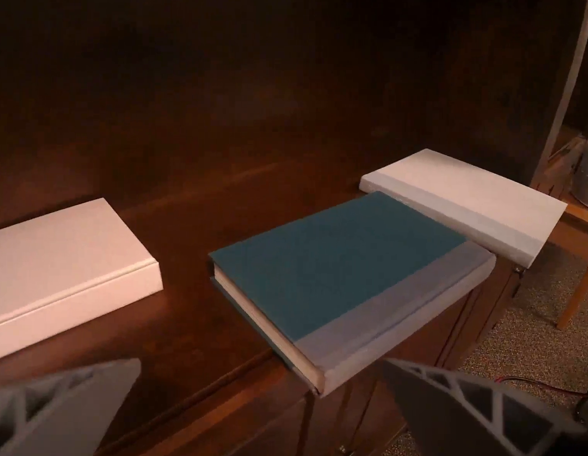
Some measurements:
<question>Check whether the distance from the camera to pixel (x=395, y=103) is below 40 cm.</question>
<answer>No.</answer>
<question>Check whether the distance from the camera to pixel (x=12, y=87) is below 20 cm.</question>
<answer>No.</answer>
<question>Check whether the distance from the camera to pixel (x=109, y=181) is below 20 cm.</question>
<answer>No.</answer>
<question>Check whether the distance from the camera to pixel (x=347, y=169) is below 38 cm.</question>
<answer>No.</answer>
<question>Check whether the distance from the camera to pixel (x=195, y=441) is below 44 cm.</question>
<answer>Yes.</answer>
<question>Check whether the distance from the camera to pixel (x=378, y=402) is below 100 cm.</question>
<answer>Yes.</answer>
